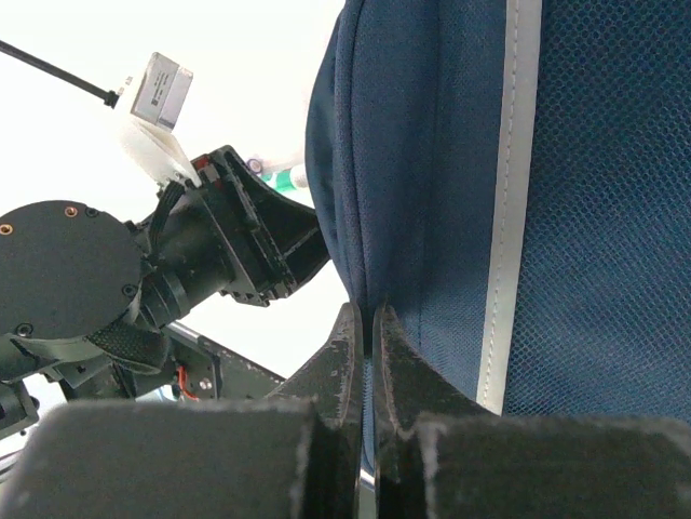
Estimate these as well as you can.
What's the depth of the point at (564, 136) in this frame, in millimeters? The camera is 157 mm from the point at (564, 136).
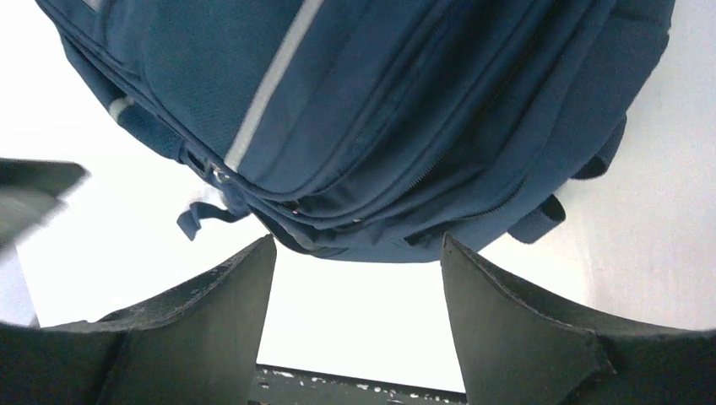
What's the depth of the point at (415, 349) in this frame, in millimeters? The camera is 287 mm from the point at (415, 349).
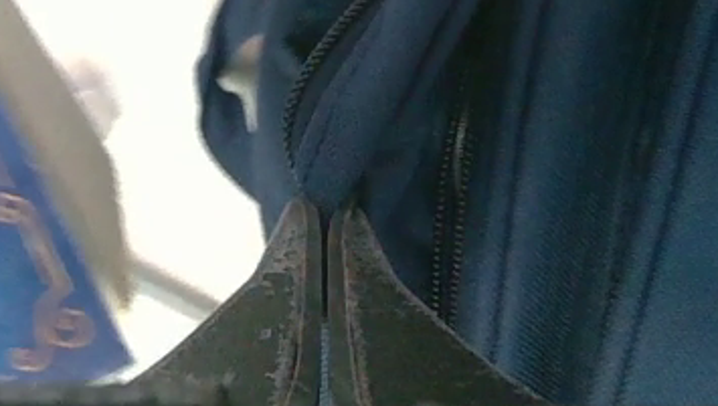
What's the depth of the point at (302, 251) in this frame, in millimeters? The camera is 118 mm from the point at (302, 251).
